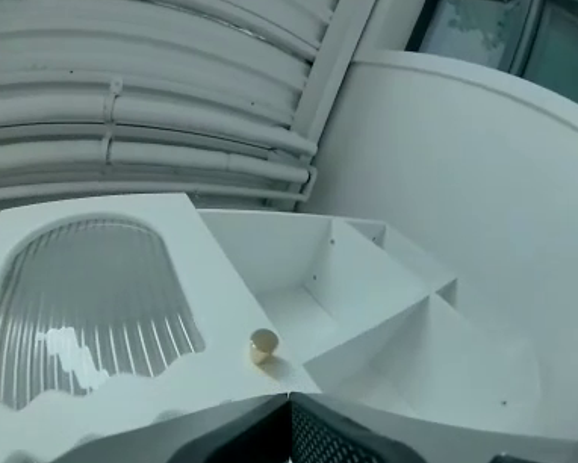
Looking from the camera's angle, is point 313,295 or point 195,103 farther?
point 195,103

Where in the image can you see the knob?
(264, 345)

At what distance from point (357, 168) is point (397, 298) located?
99.7cm

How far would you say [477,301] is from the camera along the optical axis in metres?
0.553

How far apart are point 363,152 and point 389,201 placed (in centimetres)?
34.0

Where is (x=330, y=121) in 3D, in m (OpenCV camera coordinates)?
(0.268, -0.733, 1.476)

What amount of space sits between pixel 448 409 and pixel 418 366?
0.411ft

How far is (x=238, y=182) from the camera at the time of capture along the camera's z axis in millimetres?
1193

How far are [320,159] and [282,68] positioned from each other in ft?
2.091

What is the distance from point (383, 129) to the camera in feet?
3.880

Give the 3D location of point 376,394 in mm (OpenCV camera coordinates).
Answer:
(208, 376, 428)

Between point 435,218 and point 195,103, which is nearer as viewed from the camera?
point 435,218

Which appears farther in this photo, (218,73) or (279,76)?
(279,76)

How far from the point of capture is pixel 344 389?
420 mm

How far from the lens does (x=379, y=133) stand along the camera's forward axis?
120.7 cm

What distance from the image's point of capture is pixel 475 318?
21.19 inches

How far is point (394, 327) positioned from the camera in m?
0.391

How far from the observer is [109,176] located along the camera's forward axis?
0.798 m
